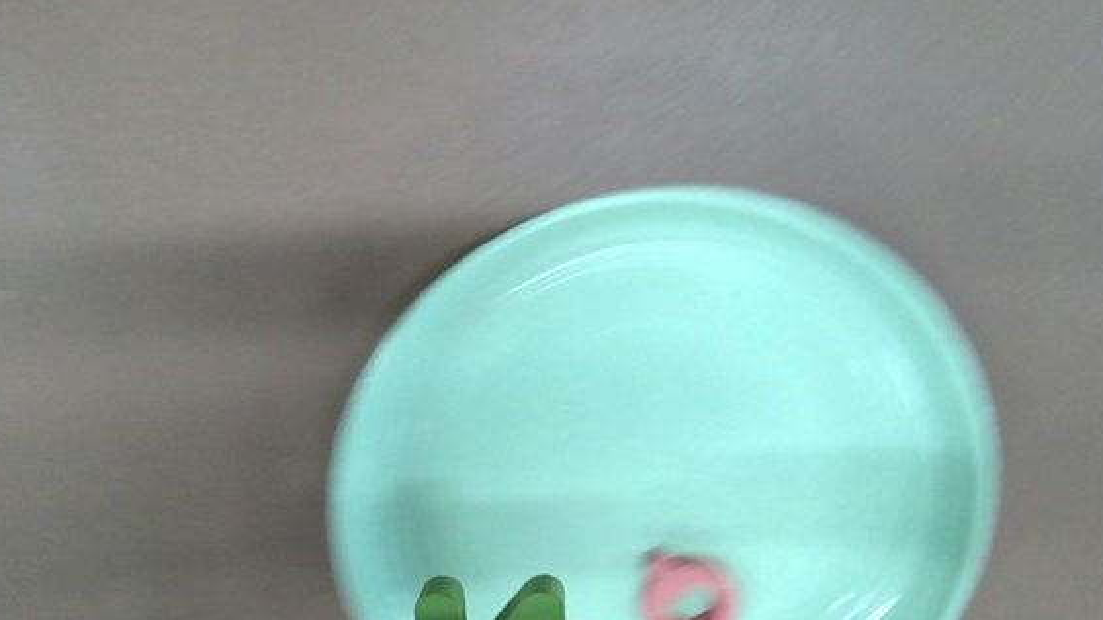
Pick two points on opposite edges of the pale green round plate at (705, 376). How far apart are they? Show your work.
Actual size ≈ 19.4 cm
Opposite edges: (370, 363), (989, 544)
Apparent size = sqrt((989 - 370)^2 + (544 - 363)^2) = 645 px
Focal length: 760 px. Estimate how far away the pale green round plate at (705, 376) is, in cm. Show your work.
Distance from the camera = focal length * actual size / apparent size = 760 * 19.4 / 645 = 22.9 cm
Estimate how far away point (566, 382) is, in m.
0.239
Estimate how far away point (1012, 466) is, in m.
0.251
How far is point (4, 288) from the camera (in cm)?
23.2
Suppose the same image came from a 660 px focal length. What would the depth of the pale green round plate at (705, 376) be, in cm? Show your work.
Distance from the camera = focal length * actual size / apparent size = 660 * 19.4 / 645 = 19.9 cm
